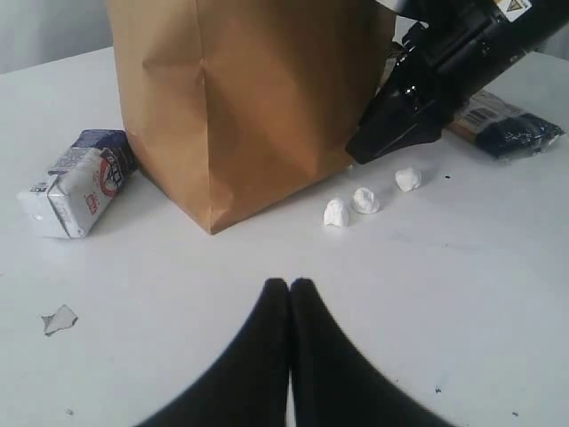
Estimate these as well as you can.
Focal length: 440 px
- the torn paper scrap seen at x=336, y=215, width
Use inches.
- 0.8 inches.
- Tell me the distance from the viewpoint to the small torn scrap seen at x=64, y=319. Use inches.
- 11.9 inches.
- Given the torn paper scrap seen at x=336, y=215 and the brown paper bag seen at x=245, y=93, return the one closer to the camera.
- The brown paper bag.
